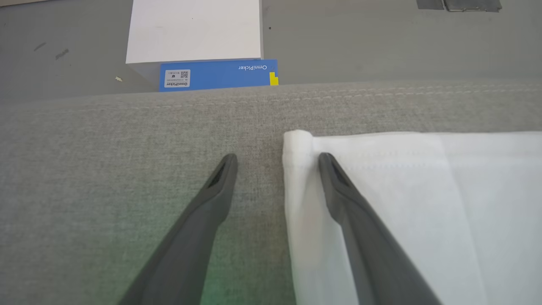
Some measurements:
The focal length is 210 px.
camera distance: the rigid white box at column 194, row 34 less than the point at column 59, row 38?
yes
